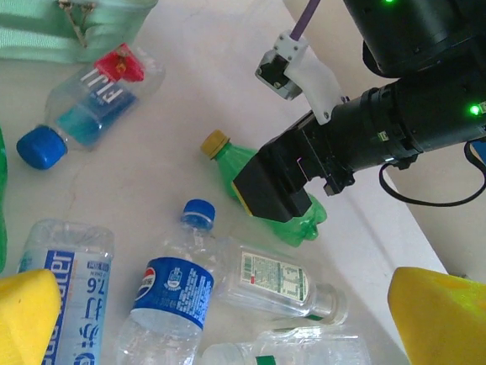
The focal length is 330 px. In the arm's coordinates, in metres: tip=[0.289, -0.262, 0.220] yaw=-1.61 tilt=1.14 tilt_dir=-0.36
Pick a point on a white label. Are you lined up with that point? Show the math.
White label: pixel (285, 277)
Spot straight below the gripper: (86, 337)
Gap right in the picture ≈ 0.163 m
Gap up in the picture ≈ 0.056 m
Picture right, in the arm's axes = (cos(yaw), sin(yaw)) = (cos(-1.61), sin(-1.61)) = (-0.039, -0.999)
Picture up, in the arm's axes = (-sin(yaw), cos(yaw)) = (0.999, -0.039)
Move = gap right · picture right + gap up · picture up = 0.163 · (-0.039, -0.999) + 0.056 · (0.999, -0.039) = (0.050, -0.165) m
New position = tip + move = (0.289, -0.262) + (0.050, -0.165) = (0.339, -0.427) m
Length of the move = √(0.050² + (-0.165)²) = 0.172 m
Lined up (within 0.02 m)? 0.172 ≥ 0.02, so no
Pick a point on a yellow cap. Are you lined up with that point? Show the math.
Yellow cap: pixel (214, 144)
Spot straight below the gripper: (86, 337)
Gap right in the picture ≈ 0.097 m
Gap up in the picture ≈ 0.189 m
Picture right, in the arm's axes = (cos(yaw), sin(yaw)) = (cos(-1.61), sin(-1.61)) = (-0.039, -0.999)
Picture up, in the arm's axes = (-sin(yaw), cos(yaw)) = (0.999, -0.039)
Move = gap right · picture right + gap up · picture up = 0.097 · (-0.039, -0.999) + 0.189 · (0.999, -0.039) = (0.185, -0.104) m
New position = tip + move = (0.289, -0.262) + (0.185, -0.104) = (0.474, -0.366) m
Length of the move = √(0.185² + (-0.104)²) = 0.212 m
Lined up (within 0.02 m)? 0.212 ≥ 0.02, so no
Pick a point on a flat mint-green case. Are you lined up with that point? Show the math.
Flat mint-green case: pixel (48, 2)
Spot straight below the gripper: (86, 337)
Gap right in the picture ≈ -0.088 m
Gap up in the picture ≈ 0.232 m
Picture right, in the arm's axes = (cos(yaw), sin(yaw)) = (cos(-1.61), sin(-1.61)) = (-0.039, -0.999)
Picture up, in the arm's axes = (-sin(yaw), cos(yaw)) = (0.999, -0.039)
Move = gap right · picture right + gap up · picture up = -0.088 · (-0.039, -0.999) + 0.232 · (0.999, -0.039) = (0.235, 0.079) m
New position = tip + move = (0.289, -0.262) + (0.235, 0.079) = (0.524, -0.183) m
Length of the move = √(0.235² + 0.079²) = 0.248 m
Lined up (within 0.02 m)? 0.248 ≥ 0.02, so no
